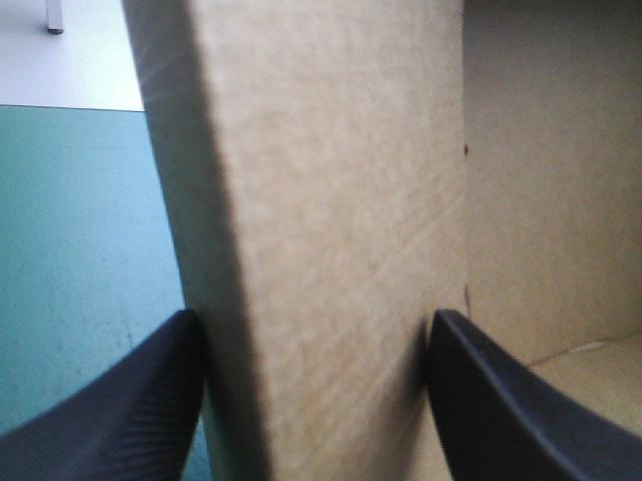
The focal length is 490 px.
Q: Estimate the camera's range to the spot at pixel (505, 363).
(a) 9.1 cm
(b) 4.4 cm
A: (a)
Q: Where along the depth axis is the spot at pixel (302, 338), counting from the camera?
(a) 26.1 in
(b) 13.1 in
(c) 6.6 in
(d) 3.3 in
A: (d)
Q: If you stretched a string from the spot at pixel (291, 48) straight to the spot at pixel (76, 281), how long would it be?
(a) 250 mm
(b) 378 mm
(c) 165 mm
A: (b)
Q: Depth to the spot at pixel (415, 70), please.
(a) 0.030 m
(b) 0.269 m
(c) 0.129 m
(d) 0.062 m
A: (c)
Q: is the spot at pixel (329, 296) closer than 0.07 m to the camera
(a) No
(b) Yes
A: (a)
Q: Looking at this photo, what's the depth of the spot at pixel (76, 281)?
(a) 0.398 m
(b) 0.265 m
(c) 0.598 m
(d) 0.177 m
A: (a)
